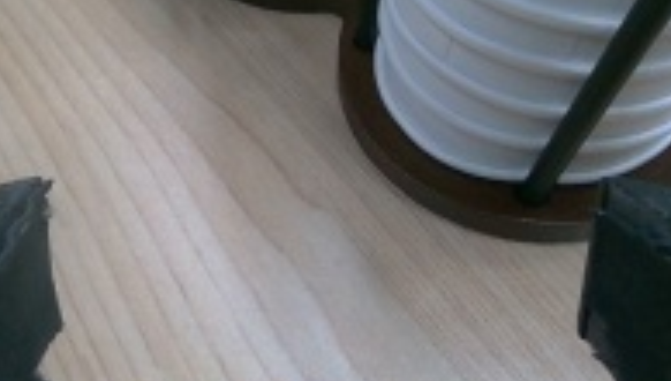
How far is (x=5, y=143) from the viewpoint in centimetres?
21.3

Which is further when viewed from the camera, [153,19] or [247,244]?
[153,19]

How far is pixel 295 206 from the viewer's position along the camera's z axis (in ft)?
0.675

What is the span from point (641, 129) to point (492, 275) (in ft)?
0.163

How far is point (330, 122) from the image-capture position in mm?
220

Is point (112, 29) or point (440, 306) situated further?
point (112, 29)

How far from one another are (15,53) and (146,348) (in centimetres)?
11.0

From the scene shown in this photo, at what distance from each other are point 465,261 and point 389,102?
0.046 m

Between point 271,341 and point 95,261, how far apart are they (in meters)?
0.052

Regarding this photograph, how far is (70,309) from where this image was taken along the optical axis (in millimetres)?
188

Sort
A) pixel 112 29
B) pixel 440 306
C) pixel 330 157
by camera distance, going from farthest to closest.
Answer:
1. pixel 112 29
2. pixel 330 157
3. pixel 440 306

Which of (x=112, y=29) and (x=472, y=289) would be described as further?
(x=112, y=29)

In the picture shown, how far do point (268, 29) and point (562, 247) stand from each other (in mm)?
109

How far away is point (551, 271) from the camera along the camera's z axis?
0.198 m

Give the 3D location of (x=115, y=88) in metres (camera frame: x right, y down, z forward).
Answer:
(-0.068, -0.031, 0.224)

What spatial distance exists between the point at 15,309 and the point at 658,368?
2.78 inches

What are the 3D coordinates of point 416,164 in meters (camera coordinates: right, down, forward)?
(0.020, -0.007, 0.199)

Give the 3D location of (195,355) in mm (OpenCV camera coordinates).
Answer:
(-35, 41, 184)

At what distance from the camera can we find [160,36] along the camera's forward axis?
235 mm

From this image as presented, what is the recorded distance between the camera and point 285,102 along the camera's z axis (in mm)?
223

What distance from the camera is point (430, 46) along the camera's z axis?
0.173 m

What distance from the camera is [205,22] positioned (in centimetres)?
23.8

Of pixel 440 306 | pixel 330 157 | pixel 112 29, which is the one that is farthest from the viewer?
pixel 112 29
